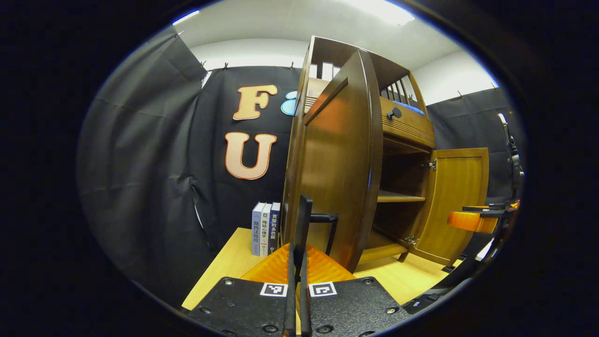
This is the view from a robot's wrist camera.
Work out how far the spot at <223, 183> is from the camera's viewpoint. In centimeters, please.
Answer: 27.2
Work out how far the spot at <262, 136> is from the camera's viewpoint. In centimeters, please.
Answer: 28.2
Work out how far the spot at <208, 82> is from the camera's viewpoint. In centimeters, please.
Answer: 27.9
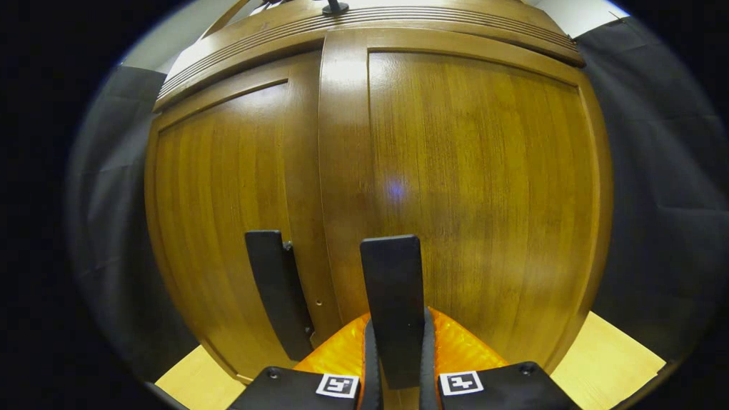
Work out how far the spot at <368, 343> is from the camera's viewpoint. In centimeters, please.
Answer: 9.8
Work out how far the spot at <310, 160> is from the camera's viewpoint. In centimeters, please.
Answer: 17.9
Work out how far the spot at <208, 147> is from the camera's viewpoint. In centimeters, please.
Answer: 19.2
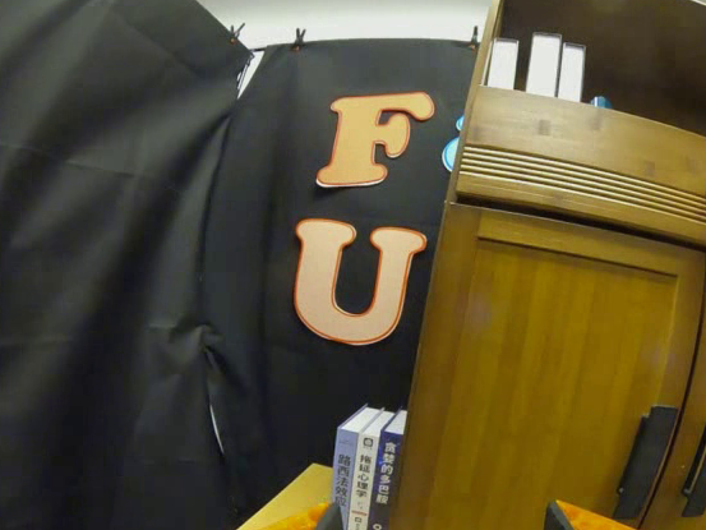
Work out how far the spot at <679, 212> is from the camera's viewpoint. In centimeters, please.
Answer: 31.1
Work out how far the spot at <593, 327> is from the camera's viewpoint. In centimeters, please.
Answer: 33.1
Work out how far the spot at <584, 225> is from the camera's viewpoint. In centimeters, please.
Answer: 35.0
